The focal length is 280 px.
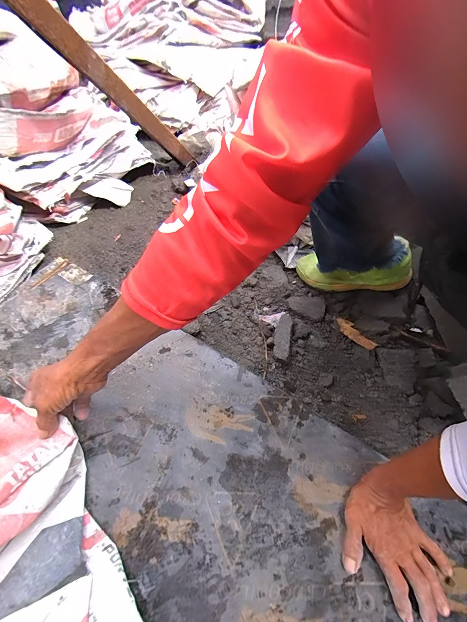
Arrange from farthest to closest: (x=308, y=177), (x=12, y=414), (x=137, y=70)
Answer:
(x=137, y=70) → (x=12, y=414) → (x=308, y=177)

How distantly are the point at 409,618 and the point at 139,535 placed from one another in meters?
0.36

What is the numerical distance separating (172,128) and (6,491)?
116.6cm

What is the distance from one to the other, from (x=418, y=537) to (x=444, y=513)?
0.263 ft

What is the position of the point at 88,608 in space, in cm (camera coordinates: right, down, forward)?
(-16.2, 33.3, 31.1)

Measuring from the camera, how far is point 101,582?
335 mm

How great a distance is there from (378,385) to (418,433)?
10.1 cm

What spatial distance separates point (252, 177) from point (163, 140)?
78.6cm

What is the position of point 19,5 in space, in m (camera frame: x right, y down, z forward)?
(-0.326, -0.465, 0.424)

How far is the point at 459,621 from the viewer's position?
0.36 meters

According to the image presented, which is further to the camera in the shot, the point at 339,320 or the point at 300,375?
the point at 339,320

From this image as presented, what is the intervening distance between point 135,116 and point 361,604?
103.5 cm

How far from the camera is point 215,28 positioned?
1.03 m

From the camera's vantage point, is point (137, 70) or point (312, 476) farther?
point (137, 70)

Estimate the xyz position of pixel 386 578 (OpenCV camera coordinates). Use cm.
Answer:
(20.1, 35.0, 36.4)

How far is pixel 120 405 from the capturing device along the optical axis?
1.516ft

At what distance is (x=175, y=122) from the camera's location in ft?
3.46

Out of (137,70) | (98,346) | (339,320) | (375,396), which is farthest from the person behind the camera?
(137,70)

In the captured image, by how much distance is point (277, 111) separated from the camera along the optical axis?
0.18 meters

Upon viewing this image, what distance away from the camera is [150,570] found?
360 millimetres

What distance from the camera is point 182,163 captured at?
3.116 feet

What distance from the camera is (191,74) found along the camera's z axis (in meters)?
1.01

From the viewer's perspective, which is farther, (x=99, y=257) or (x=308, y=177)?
(x=99, y=257)
